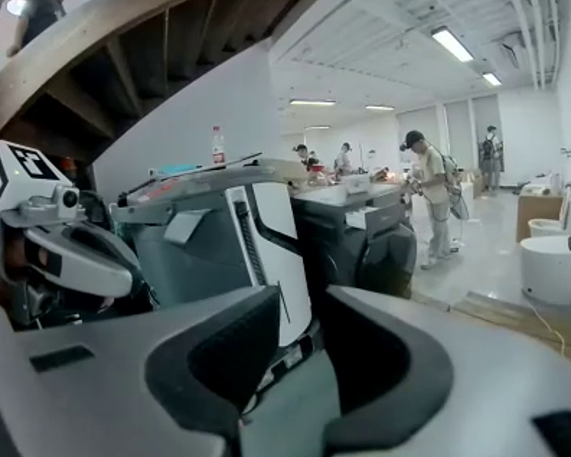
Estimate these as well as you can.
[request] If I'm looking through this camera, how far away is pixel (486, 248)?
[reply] Along the camera's viewing axis, pixel (486, 248) is 2.15m out.
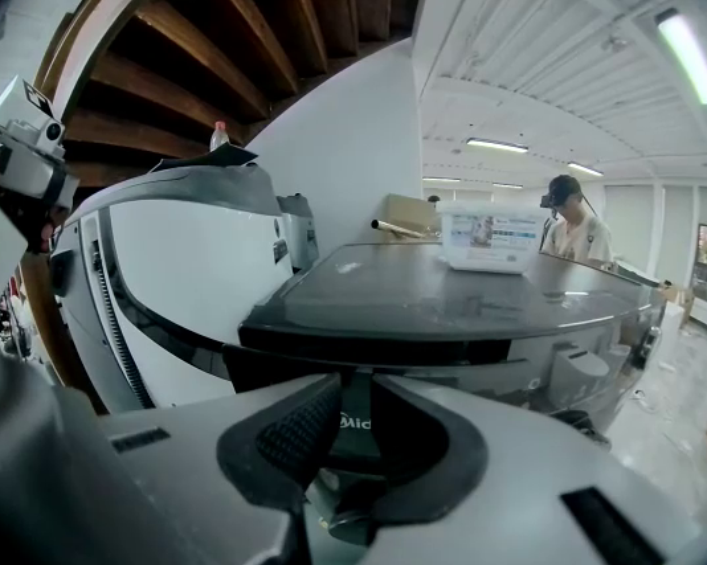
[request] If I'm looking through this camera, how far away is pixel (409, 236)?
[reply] Along the camera's viewing axis, pixel (409, 236) is 0.91m out.
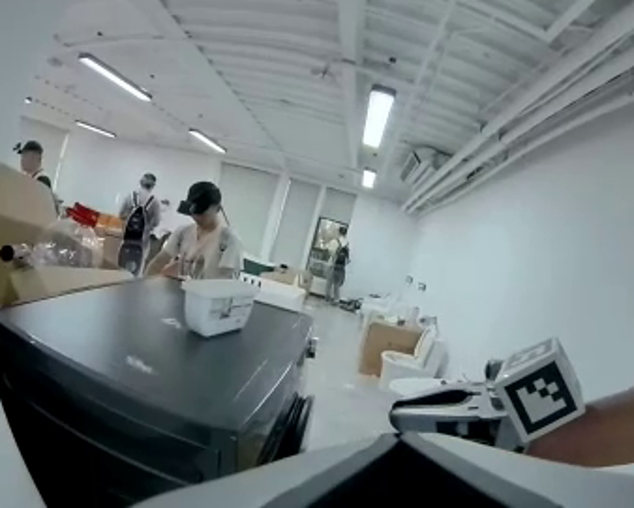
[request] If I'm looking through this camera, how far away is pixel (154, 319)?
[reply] Along the camera's viewing axis, pixel (154, 319) is 0.56m out.
